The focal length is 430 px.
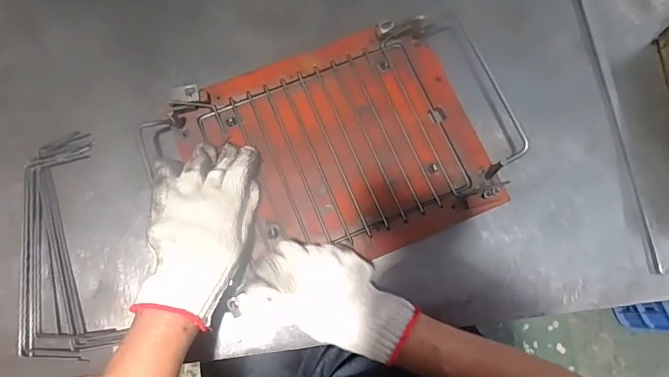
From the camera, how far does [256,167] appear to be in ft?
1.447

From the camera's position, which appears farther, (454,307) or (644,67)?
(644,67)

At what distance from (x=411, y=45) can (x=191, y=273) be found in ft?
1.122

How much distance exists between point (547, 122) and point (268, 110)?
0.314 metres

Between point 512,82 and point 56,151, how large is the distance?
1.662 feet

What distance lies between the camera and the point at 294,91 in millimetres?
477

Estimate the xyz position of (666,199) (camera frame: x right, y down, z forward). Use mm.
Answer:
(356, 11, 461)

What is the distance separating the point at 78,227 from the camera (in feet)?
1.478

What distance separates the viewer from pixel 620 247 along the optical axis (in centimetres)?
45.0

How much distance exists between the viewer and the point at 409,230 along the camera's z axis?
443 millimetres

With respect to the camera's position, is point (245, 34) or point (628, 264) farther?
point (245, 34)

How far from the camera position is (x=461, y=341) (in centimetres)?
37.2

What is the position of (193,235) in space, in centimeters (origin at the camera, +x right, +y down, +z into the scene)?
(-12.3, 4.1, 37.6)

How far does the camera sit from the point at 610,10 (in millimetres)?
523

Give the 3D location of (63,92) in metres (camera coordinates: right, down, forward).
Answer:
(-0.306, -0.108, 0.487)

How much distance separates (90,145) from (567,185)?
520mm

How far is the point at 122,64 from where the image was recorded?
498 millimetres

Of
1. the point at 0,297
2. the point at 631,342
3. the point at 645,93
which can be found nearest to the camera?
the point at 0,297

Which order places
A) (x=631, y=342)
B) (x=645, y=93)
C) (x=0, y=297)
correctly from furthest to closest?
(x=631, y=342) > (x=645, y=93) > (x=0, y=297)

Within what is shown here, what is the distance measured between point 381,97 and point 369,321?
0.241 metres

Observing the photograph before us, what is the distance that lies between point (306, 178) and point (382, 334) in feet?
0.576

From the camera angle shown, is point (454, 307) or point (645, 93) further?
point (645, 93)

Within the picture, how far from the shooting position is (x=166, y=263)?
0.369 m
